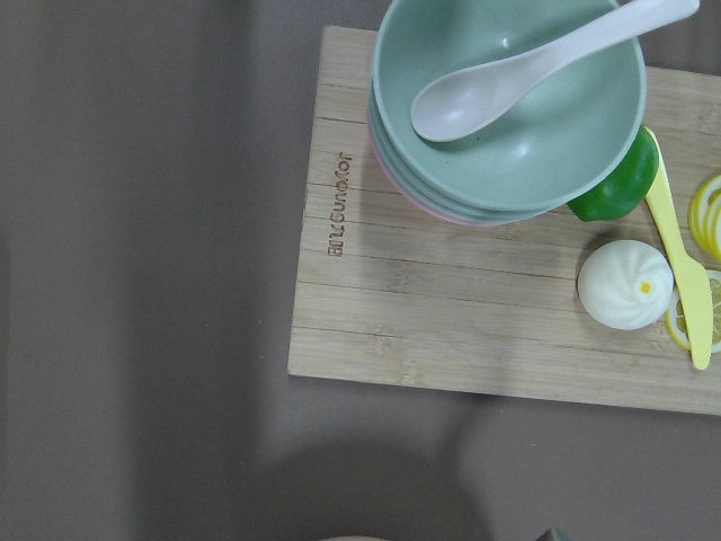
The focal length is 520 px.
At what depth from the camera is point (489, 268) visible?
361 mm

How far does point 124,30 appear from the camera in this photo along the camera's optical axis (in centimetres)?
36.2

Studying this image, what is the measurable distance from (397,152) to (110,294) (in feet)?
0.771

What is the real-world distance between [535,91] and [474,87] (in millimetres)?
40

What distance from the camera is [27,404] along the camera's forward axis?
1.196ft

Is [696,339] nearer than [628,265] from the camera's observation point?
No

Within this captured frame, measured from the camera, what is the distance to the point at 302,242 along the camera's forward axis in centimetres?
35.5

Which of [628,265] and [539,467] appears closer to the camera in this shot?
[628,265]

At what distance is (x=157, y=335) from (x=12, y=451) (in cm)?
13.0

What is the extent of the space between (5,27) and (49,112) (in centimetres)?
6.5

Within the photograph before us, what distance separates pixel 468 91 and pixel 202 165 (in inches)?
7.43

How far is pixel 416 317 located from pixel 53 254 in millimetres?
256

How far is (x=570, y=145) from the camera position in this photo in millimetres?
284

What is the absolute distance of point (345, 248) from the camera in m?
0.356

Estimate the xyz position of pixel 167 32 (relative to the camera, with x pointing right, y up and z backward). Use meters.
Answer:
(-0.136, 0.165, -0.363)

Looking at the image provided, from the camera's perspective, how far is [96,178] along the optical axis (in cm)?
36.3

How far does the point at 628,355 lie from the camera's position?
1.207 feet

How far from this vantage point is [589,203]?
32.7cm

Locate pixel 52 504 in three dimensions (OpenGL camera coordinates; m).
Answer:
(-0.219, -0.167, -0.367)

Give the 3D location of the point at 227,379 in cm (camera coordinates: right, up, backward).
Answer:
(-9.6, -7.9, -37.0)
